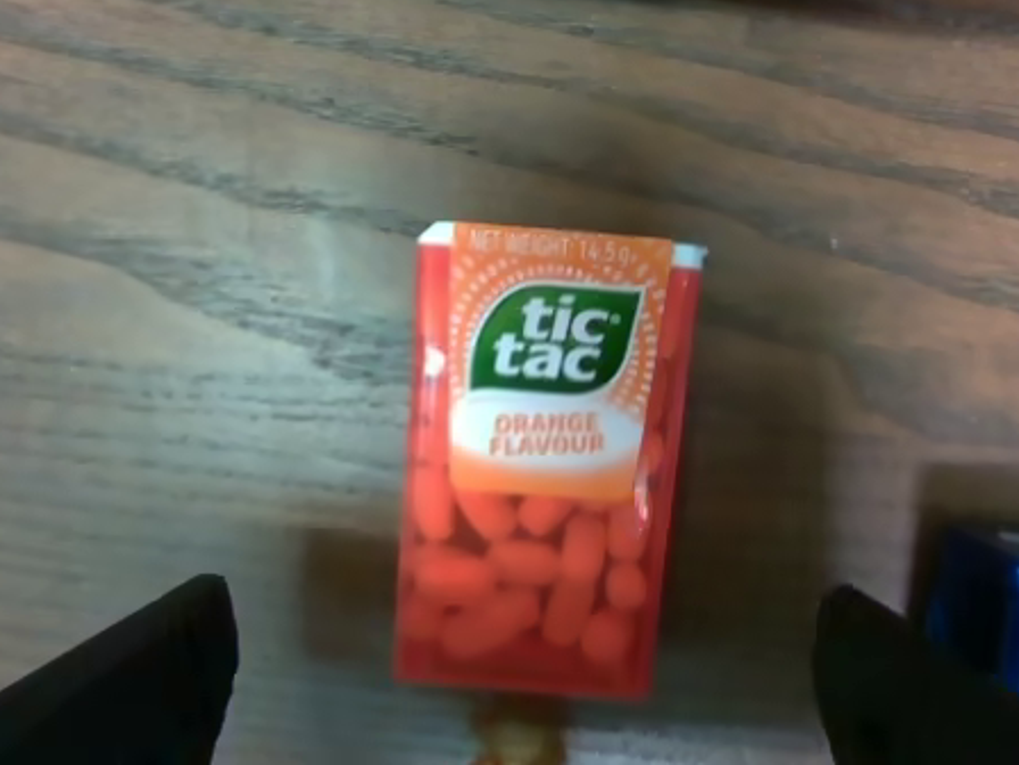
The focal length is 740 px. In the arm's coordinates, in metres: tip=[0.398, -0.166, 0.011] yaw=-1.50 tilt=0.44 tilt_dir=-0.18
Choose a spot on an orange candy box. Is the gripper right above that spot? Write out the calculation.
Orange candy box: pixel (537, 458)
Where the gripper would land: (509, 617)
Offset right in the picture ≈ 0.004 m
Offset up in the picture ≈ 0.022 m
Picture right, in the arm's axes = (cos(yaw), sin(yaw)) = (cos(-1.50), sin(-1.50)) = (0.071, -0.997)
Picture up, in the arm's axes = (-sin(yaw), cos(yaw)) = (0.997, 0.071)
Move = offset right × picture right + offset up × picture up = 0.004 × (0.071, -0.997) + 0.022 × (0.997, 0.071) = (0.022, -0.002) m
Target = tip + move = (0.398, -0.166) + (0.022, -0.002) = (0.420, -0.168) m
Distance to move = √(0.022² + (-0.002)²) = 0.022 m
Lined up (within 0.02 m)? 0.022 ≥ 0.02, so no
